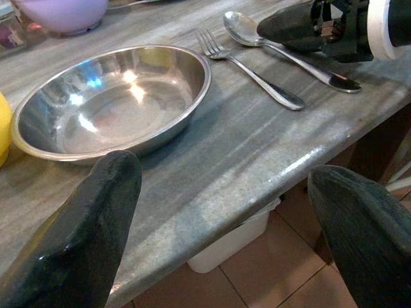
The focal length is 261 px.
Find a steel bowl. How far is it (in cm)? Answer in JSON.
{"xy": [110, 99], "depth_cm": 24.3}
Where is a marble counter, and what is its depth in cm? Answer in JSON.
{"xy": [218, 167], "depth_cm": 17.7}
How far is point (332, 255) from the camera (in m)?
0.08
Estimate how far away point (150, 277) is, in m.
0.14
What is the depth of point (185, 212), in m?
0.16
